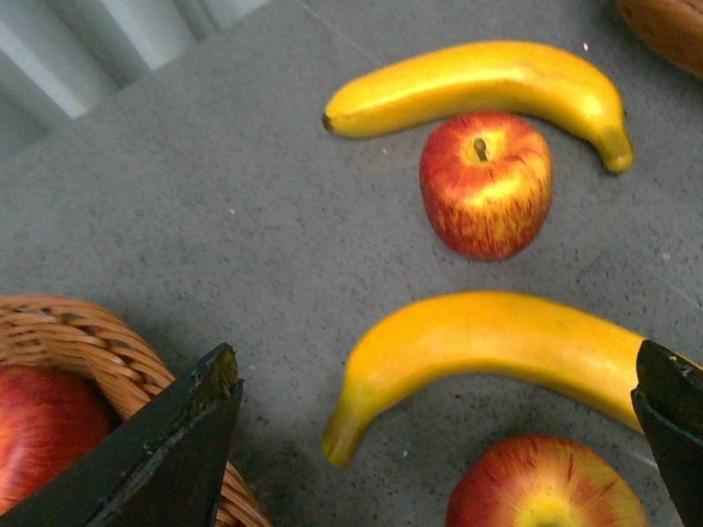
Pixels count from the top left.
### To place a caption next to the banana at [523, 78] outside the gap between the banana and the gripper, should it sit to the left or right of the banana?
right

### Seen from the wrist camera, if a straight sideways move brings the gripper against the banana, which side of the banana, right or left, gets touched?
left

